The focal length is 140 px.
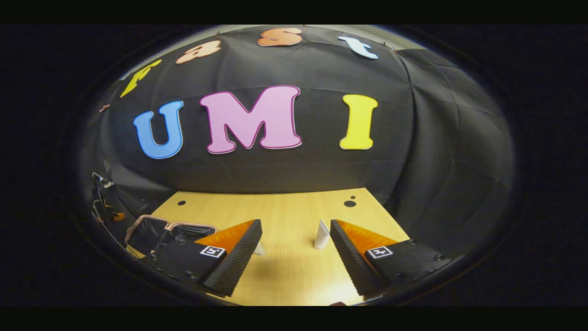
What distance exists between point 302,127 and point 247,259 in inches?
19.50

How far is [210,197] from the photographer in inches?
26.09

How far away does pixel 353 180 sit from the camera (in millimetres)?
680

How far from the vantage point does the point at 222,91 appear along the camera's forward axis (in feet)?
1.160

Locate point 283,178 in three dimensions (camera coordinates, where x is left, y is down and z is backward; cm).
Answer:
(4.8, 1.0, -63.0)

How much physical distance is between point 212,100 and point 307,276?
75.2 cm

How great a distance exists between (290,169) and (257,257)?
0.423 m

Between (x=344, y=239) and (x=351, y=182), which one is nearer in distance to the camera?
(x=344, y=239)

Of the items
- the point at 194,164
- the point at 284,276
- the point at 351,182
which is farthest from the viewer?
the point at 351,182

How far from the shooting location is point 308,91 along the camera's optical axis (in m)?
0.403

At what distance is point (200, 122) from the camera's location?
41.3 centimetres

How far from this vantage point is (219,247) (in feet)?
0.261

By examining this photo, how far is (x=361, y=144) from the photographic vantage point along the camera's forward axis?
0.550 metres

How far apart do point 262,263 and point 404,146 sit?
2.981 ft

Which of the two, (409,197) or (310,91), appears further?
(409,197)

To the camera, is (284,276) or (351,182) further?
(351,182)

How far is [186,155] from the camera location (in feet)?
1.589

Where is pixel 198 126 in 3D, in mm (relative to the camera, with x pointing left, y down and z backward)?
(391, -233, -418)

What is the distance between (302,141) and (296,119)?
0.329 feet

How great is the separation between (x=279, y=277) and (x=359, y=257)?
14.64 inches

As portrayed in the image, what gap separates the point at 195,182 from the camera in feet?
1.949

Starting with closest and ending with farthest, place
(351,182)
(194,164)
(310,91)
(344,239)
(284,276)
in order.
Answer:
(344,239), (284,276), (310,91), (194,164), (351,182)

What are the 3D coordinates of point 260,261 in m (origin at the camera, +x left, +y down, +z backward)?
(0.110, 0.310, -0.355)
